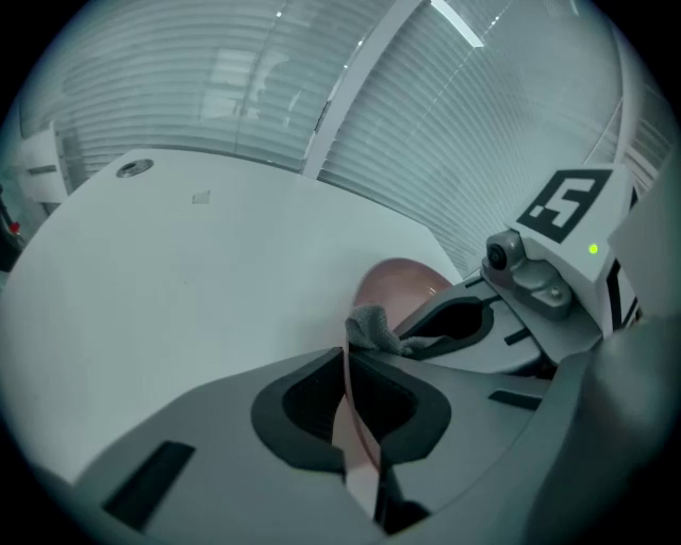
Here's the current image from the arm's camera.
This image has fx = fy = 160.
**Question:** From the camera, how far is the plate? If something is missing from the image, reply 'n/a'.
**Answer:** I'd say 19.6 cm.

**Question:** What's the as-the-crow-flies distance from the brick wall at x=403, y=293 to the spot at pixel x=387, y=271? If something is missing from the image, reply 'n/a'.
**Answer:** n/a

